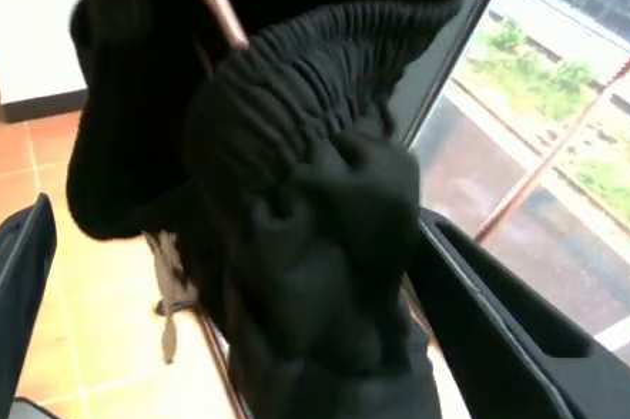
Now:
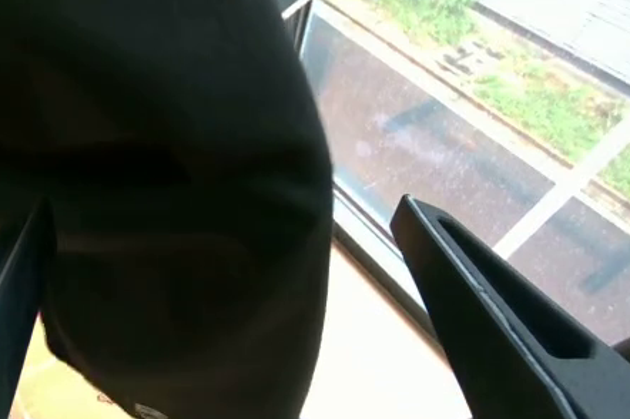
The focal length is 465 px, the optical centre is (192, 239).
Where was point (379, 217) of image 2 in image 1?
hidden
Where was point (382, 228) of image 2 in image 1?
hidden
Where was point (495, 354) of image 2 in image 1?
on the gripper
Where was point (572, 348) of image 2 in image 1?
on the gripper
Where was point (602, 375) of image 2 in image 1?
on the gripper
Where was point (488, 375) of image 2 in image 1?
on the gripper
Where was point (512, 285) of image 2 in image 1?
on the gripper
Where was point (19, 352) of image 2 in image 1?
on the gripper
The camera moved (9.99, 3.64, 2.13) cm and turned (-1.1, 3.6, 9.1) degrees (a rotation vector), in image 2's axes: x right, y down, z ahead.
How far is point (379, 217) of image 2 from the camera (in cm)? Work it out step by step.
Same point in image 1: hidden, so can't triangulate
Depth ≈ 121.6 cm
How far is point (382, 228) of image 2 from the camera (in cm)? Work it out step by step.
Same point in image 1: hidden, so can't triangulate
Depth ≈ 119.4 cm
